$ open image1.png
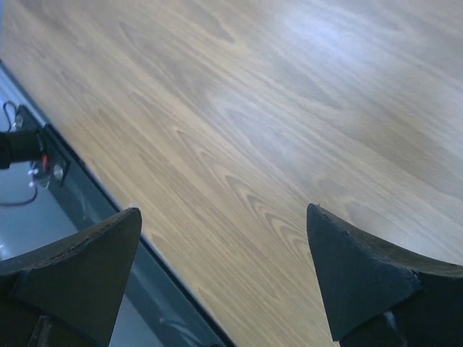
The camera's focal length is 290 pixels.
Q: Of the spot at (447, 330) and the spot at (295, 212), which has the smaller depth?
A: spot at (447, 330)
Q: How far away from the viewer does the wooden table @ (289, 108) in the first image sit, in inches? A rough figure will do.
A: 11
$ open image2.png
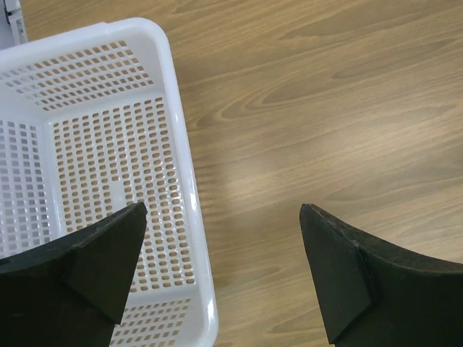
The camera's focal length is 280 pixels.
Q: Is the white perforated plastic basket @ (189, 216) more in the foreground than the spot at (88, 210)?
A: Yes.
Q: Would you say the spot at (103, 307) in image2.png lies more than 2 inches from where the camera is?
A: Yes.
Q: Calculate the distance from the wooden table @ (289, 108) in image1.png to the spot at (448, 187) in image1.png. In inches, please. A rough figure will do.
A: 6
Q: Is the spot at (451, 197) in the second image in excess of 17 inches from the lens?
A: No.
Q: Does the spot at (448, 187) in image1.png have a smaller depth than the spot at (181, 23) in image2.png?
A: Yes.
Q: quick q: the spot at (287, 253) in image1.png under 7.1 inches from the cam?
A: No.
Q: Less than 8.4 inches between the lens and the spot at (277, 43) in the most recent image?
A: No.
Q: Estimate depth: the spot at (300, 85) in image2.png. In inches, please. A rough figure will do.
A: 15
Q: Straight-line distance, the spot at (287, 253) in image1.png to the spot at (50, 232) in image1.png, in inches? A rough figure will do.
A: 22
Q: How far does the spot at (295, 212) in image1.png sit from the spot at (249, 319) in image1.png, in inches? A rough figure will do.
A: 7
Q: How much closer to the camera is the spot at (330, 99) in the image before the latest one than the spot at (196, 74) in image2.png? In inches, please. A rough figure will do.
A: 5
